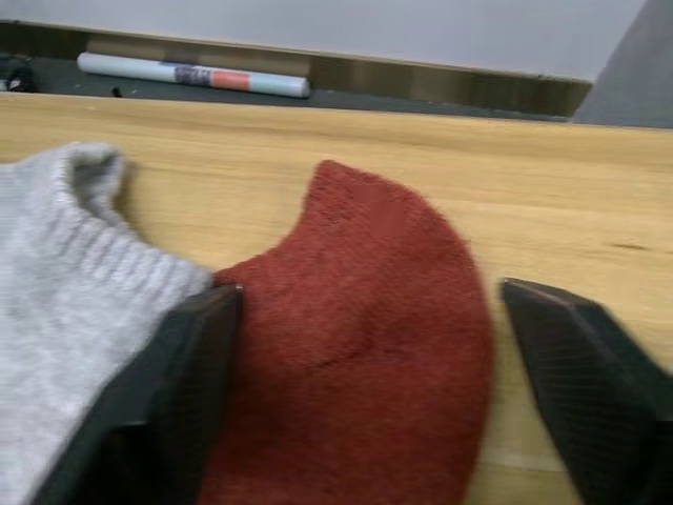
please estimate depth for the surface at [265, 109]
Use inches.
6.7in
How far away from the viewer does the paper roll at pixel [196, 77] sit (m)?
0.947m
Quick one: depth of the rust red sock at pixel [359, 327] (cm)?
10.2cm
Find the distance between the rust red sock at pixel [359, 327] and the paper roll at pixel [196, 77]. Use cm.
99.6cm
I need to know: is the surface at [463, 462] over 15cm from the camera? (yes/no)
no
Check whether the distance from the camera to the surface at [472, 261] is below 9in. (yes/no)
yes
